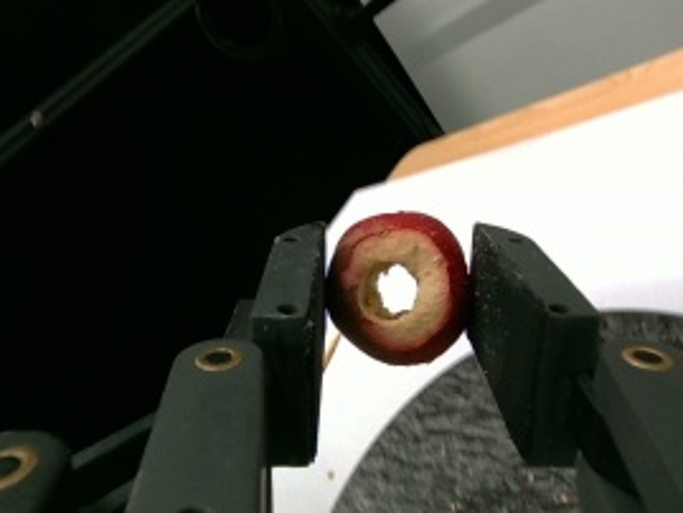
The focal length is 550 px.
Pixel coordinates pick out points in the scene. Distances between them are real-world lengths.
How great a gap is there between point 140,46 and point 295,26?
1.471 feet

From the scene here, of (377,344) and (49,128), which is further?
(49,128)

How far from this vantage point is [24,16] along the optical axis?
3.991 feet

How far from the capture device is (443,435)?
25.4 centimetres

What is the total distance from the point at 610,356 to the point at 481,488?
17.8cm

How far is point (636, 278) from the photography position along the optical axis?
0.847ft

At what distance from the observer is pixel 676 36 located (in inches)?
52.56

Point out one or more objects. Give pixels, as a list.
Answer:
- cored red fruit ring [397,285]

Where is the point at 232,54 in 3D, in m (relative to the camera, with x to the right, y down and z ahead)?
(-0.294, -0.547, 1.482)

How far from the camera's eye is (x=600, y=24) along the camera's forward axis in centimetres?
140.5

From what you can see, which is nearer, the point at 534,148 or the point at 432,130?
the point at 534,148

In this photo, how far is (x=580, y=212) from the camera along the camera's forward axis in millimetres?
324

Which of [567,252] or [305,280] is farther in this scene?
[567,252]

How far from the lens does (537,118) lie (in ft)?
1.585

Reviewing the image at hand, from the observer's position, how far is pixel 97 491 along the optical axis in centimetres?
6.5

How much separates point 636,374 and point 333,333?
0.381 metres

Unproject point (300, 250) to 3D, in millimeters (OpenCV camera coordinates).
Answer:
(-7, -1, 98)

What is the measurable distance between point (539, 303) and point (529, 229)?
293 mm
